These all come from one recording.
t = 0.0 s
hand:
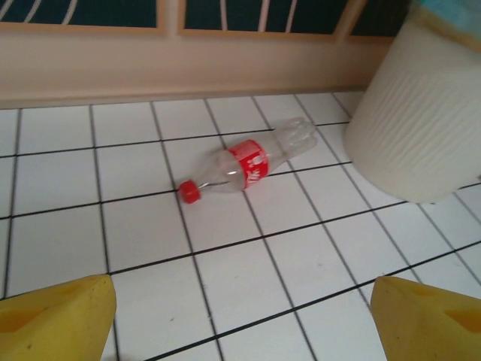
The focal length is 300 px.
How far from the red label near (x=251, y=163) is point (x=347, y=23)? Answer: about 39.4 centimeters
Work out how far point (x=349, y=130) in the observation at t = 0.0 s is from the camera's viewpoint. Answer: about 55.7 centimeters
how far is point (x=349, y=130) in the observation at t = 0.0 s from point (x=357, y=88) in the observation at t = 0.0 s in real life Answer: about 26.4 centimeters
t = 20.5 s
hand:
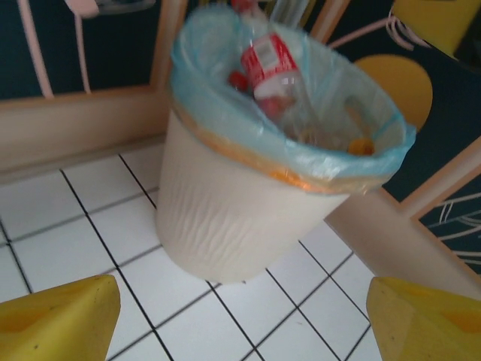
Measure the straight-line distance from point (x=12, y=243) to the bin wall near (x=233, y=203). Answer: about 31.7 centimeters
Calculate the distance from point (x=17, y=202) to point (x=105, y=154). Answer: about 15.8 centimeters
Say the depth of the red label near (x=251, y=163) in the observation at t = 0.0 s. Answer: about 41.8 centimeters
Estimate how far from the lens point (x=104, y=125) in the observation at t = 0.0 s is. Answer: about 47.5 centimeters
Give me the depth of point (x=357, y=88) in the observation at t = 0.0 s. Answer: about 75.6 centimeters
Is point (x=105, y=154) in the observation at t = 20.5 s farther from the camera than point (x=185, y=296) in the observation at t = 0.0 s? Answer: yes
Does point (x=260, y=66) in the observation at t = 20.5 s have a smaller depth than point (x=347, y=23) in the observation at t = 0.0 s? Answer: yes
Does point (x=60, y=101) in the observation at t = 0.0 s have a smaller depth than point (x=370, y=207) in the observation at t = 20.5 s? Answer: yes
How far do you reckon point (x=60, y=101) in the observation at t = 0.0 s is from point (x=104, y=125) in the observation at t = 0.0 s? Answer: about 9.5 centimeters
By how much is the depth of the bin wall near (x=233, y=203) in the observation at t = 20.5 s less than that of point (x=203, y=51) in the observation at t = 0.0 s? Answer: 24.4 centimeters
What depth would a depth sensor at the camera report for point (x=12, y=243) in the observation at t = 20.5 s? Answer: about 39.1 centimeters
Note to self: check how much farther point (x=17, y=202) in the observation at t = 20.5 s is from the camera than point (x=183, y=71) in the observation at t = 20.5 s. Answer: about 17.7 centimeters
